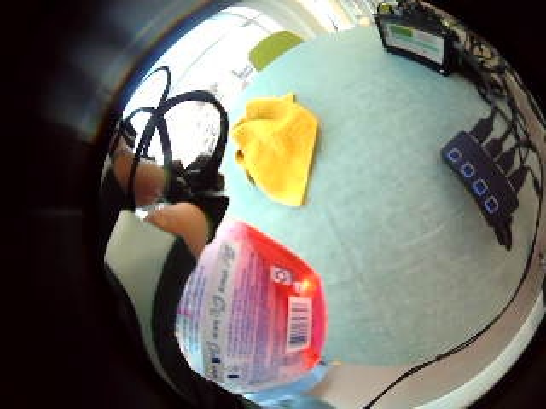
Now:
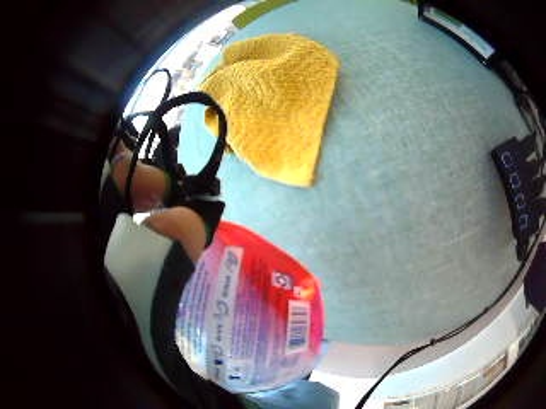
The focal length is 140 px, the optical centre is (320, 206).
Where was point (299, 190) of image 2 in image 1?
[295, 209]
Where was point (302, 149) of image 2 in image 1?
[297, 181]
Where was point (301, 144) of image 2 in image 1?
[296, 178]
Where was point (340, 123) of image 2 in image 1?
[320, 164]
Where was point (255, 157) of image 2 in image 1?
[267, 187]
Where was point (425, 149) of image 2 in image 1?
[379, 169]
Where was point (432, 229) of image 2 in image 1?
[394, 230]
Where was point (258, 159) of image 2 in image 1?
[269, 189]
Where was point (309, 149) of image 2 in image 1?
[301, 181]
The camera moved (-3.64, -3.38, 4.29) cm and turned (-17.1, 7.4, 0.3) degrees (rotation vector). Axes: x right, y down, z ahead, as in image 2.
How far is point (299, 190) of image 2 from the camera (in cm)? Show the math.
In image 1: (295, 209)
Lens distortion: small
With the camera's turn undone = (295, 209) rotated by (17.1, -7.4, -0.3) degrees = (274, 166)
Disparity in x = 274 − 299 = -25 px
Pixels from centre = 274 − 320 = -46 px
Depth = (focal length × move right − pixels from centre × move ahead) / disparity = (140 × (-3.64) − (-46) × 4.29) / (-25) = (-509.6 − (-197.34)) / (-25) = -312.26 / (-25) = 12.5 cm
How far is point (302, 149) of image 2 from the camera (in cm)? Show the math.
In image 1: (297, 181)
Lens distortion: small
With the camera's turn undone = (297, 181) rotated by (17.1, -7.4, -0.3) degrees = (274, 132)
Disparity in x = 274 − 302 = -28 px
Pixels from centre = 274 − 320 = -46 px
Depth = (focal length × move right − pixels from centre × move ahead) / disparity = (140 × (-3.64) − (-46) × 4.29) / (-28) = (-509.6 − (-197.34)) / (-28) = -312.26 / (-28) = 11.2 cm
